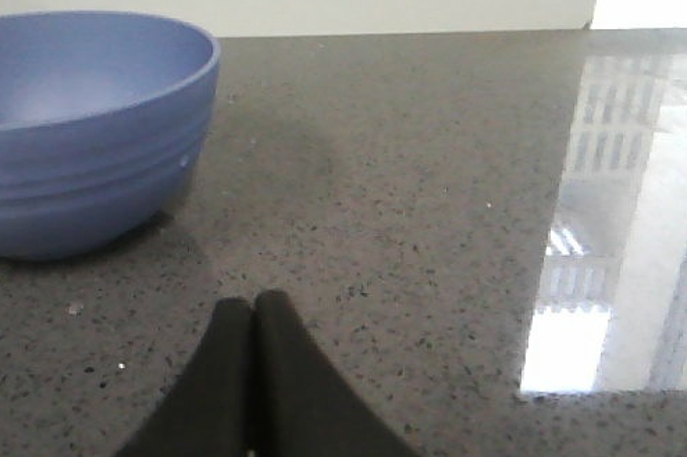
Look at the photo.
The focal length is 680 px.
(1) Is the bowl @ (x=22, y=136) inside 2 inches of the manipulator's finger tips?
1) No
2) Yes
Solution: 1
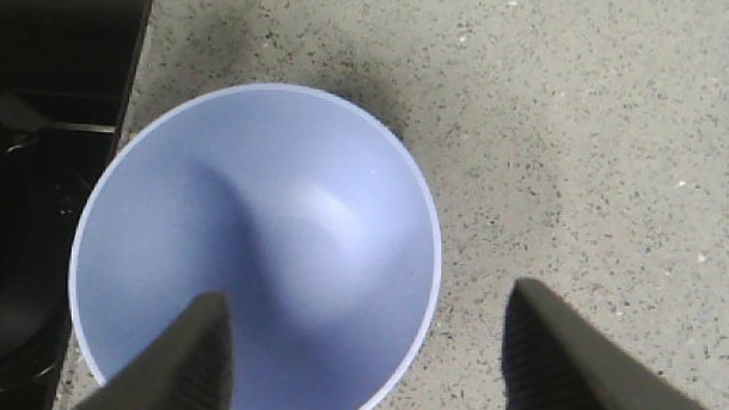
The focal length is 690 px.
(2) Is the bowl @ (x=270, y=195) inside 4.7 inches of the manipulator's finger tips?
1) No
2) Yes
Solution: 1
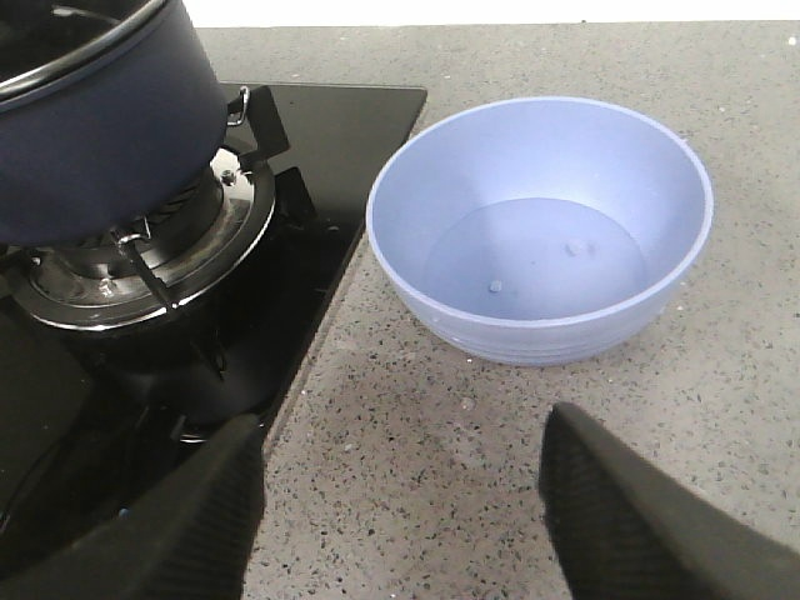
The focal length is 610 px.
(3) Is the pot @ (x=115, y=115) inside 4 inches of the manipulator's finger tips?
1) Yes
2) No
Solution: 2
